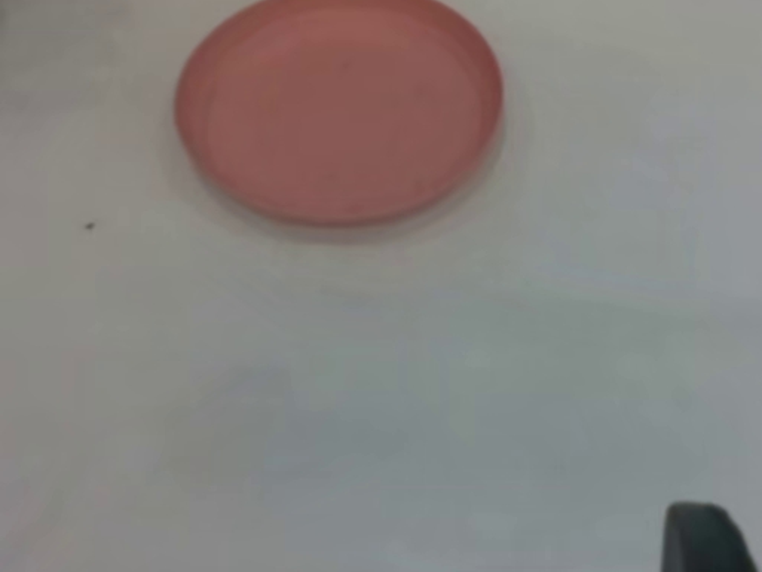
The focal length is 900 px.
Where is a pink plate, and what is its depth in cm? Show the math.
Position in the image: (339, 101)
Edges: (174, 104), (501, 104)
Apparent size = 501 - 174 = 327 px
Real size ≈ 20.6 cm
Depth = focal length × real size / apparent size = 900 × 20.6 / 327 = 56.7 cm
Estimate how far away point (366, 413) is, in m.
0.480
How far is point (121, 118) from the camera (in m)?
0.585
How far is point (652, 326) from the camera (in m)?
0.509
